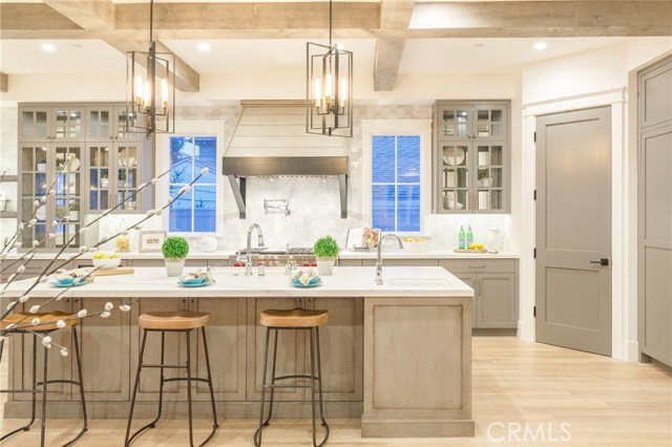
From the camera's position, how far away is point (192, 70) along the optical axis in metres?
5.61

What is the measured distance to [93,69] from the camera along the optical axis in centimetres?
568

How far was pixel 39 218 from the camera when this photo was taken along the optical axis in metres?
6.01

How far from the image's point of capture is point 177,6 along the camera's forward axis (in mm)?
3838

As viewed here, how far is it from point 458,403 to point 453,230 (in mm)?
3350

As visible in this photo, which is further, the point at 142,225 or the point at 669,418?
the point at 142,225

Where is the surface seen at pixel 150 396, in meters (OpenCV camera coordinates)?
(-1.26, 1.18, 3.35)

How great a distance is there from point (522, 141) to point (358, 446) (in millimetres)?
3874

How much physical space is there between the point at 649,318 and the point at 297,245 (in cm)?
379

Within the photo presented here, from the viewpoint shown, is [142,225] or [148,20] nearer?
[148,20]

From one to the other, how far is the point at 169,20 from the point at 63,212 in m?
3.30

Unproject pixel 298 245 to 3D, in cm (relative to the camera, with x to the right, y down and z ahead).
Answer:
(-47, 27, 617)

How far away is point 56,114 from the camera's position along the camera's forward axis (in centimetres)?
591

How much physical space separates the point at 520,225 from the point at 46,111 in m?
5.73

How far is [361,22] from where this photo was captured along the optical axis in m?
3.83

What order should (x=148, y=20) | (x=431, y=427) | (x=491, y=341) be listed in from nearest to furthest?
1. (x=431, y=427)
2. (x=148, y=20)
3. (x=491, y=341)

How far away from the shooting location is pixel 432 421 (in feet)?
10.0

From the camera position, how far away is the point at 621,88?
472 cm

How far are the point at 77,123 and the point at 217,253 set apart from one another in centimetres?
233

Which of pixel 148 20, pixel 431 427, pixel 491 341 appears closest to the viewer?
pixel 431 427

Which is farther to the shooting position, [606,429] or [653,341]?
[653,341]

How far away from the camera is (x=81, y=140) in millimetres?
5859

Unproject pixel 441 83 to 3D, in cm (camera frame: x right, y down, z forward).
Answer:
(124, -164, 575)
